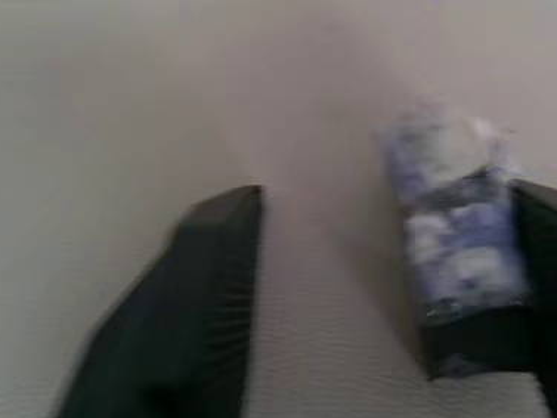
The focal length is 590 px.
What's the range from the camera to the spot at pixel (x=340, y=59)? 12.3 centimetres.
Estimate the distance from the camera to the spot at pixel (x=550, y=253). 7.6 centimetres.
Please tell me whether the spot at pixel (x=305, y=152) or the spot at pixel (x=475, y=209) is farther from the camera. The spot at pixel (x=305, y=152).
distance from camera to the spot at pixel (x=466, y=260)? 8.3 centimetres.
need distance the spot at pixel (x=550, y=312) to the spot at pixel (x=305, y=152) 5.3 centimetres.
How far from the camera would you say the spot at pixel (x=461, y=403) is? 8.8 centimetres.
Need depth of the spot at pixel (x=550, y=312) from the camera. 7.5 centimetres.
